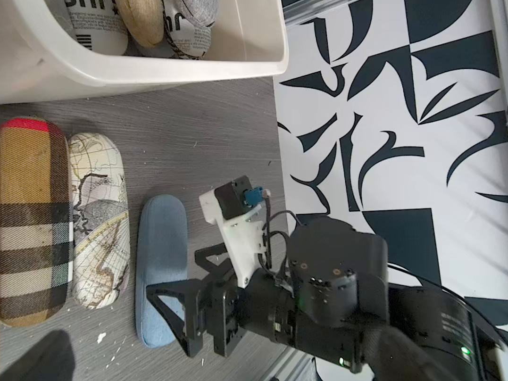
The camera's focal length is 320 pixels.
Operator: How much does the wrist need to advance for the fingertips to be even with the plaid case located at (30, 187)?
A: 47 centimetres
B: 27 centimetres
C: 15 centimetres
Robot: C
Operator: The plaid case located at (30, 187) — left of the gripper or not?
A: No
B: Yes
Robot: B
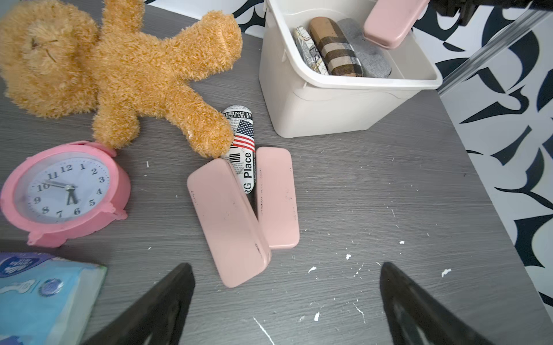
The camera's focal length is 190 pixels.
Operator: How much does the wrist need to advance for the fingertips to be even with the teddy bear located at (72, 67)?
A: 44 centimetres
B: 21 centimetres
Robot: B
Operator: The pink alarm clock — left of the gripper or not?
A: No
B: Yes
Robot: B
